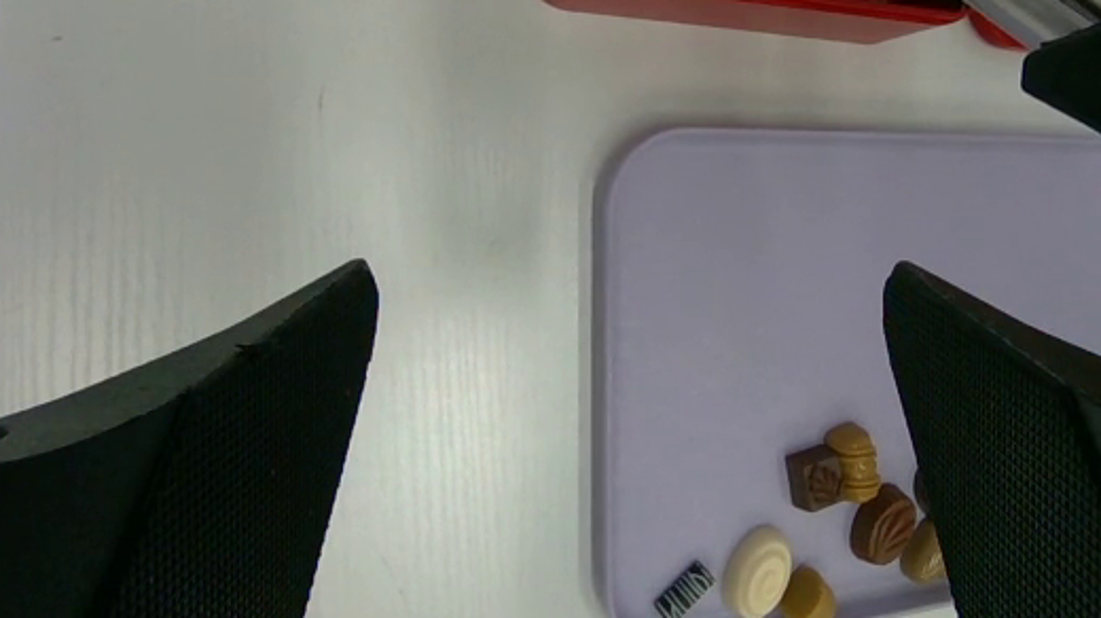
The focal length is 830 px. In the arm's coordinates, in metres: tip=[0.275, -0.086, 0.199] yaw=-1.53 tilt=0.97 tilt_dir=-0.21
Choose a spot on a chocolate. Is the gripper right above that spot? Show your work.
Chocolate: pixel (883, 521)
Where the gripper would land: (476, 254)
Error right in the picture ≈ 0.179 m
Error up in the picture ≈ -0.122 m
Picture right, in the arm's axes = (cos(yaw), sin(yaw)) = (cos(-1.53), sin(-1.53)) = (0.041, -0.999)
Picture up, in the arm's axes = (-sin(yaw), cos(yaw)) = (0.999, 0.041)
Move = error right × picture right + error up × picture up = 0.179 × (0.041, -0.999) + (-0.122) × (0.999, 0.041) = (-0.115, -0.184) m
Target = tip + move = (0.275, -0.086) + (-0.115, -0.184) = (0.160, -0.270) m
Distance to move = √((-0.115)² + (-0.184)²) = 0.217 m
Lined up (within 0.02 m)? 0.217 ≥ 0.02, so no
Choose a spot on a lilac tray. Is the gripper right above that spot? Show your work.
Lilac tray: pixel (752, 244)
Where the gripper would land: (476, 254)
Error right in the picture ≈ 0.119 m
Error up in the picture ≈ 0.002 m
Picture right, in the arm's axes = (cos(yaw), sin(yaw)) = (cos(-1.53), sin(-1.53)) = (0.041, -0.999)
Picture up, in the arm's axes = (-sin(yaw), cos(yaw)) = (0.999, 0.041)
Move = error right × picture right + error up × picture up = 0.119 × (0.041, -0.999) + 0.002 × (0.999, 0.041) = (0.007, -0.119) m
Target = tip + move = (0.275, -0.086) + (0.007, -0.119) = (0.282, -0.205) m
Distance to move = √(0.007² + (-0.119)²) = 0.119 m
Lined up (within 0.02 m)? 0.119 ≥ 0.02, so no
